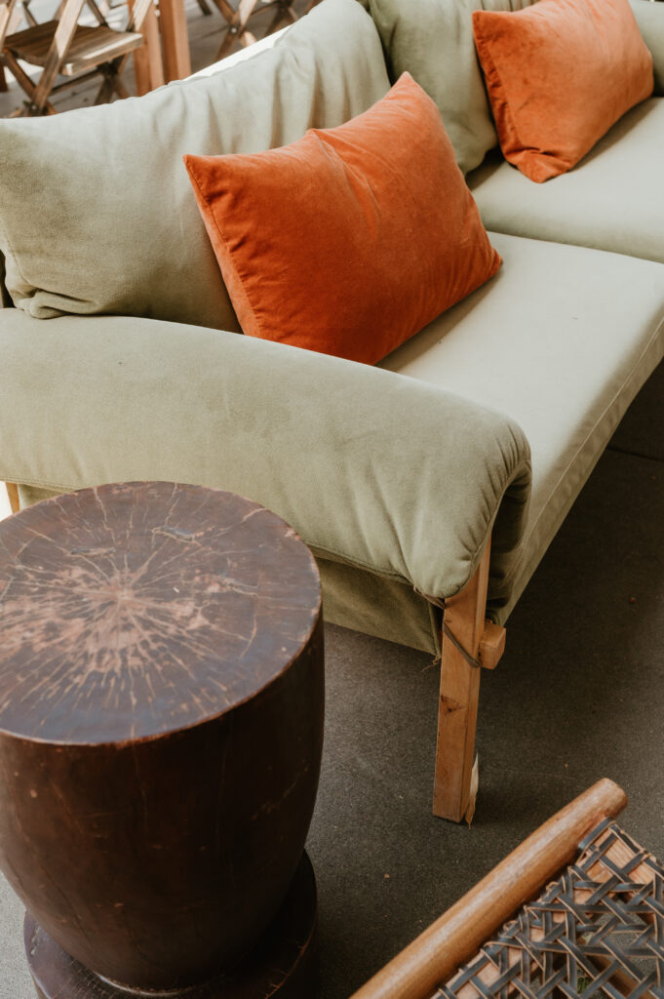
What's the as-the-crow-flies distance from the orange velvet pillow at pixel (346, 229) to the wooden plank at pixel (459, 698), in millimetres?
Roughly 781 millimetres.
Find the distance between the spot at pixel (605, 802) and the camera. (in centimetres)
Roughly 194.5 centimetres.
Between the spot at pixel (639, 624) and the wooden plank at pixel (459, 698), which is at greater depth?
The spot at pixel (639, 624).
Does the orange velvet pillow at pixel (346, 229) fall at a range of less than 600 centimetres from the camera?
Yep.
